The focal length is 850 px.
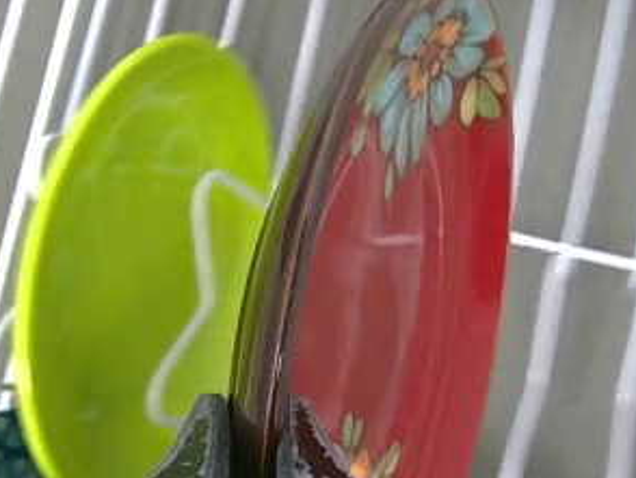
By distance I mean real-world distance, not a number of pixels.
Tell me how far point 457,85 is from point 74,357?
0.12m

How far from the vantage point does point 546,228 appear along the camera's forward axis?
1.182 ft

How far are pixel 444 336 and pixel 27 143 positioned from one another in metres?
0.20

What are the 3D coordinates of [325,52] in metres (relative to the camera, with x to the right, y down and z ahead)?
(0.003, -0.077, 0.358)

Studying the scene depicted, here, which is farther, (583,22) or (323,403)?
(583,22)

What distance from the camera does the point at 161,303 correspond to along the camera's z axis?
25.9 centimetres

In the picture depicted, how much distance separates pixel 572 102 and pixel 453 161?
0.17 meters

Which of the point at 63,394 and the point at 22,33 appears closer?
the point at 63,394

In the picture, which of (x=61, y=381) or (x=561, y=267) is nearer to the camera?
(x=61, y=381)

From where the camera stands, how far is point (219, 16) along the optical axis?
0.36 metres

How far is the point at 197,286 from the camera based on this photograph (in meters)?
0.27

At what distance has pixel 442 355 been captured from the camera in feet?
0.75

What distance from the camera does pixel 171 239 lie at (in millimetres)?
261

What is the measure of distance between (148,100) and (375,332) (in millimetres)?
94

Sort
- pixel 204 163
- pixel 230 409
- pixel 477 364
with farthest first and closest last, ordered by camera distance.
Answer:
pixel 204 163 → pixel 477 364 → pixel 230 409

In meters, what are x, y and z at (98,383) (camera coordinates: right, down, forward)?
(-0.062, 0.041, 0.235)

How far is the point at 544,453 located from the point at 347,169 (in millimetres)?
225

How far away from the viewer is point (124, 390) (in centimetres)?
24.5

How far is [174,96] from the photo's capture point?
0.25 m

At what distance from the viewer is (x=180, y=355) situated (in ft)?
0.87

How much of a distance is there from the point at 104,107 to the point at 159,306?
0.223 feet

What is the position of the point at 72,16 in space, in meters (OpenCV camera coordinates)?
(-0.102, -0.092, 0.352)

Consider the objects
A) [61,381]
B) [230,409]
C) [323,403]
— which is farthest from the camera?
[61,381]
